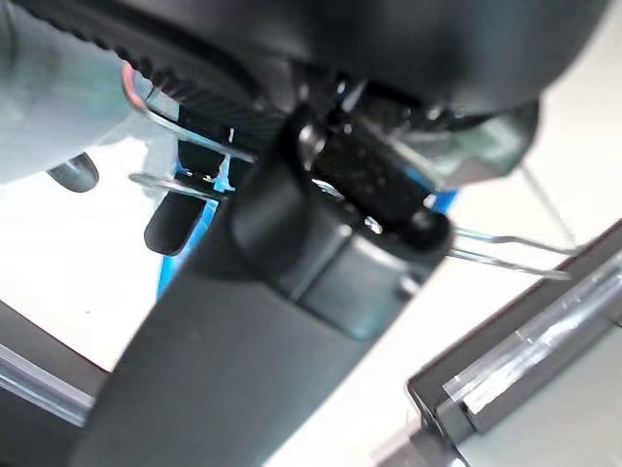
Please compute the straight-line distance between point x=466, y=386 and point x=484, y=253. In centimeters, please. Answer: 44.0cm.
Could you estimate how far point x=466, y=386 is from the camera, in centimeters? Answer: 95.6cm.
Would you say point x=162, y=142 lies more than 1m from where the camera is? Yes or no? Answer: No.
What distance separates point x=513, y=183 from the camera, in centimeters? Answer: 85.8cm.
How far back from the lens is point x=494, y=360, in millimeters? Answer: 970mm.
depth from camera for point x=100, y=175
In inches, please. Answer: 19.2in.
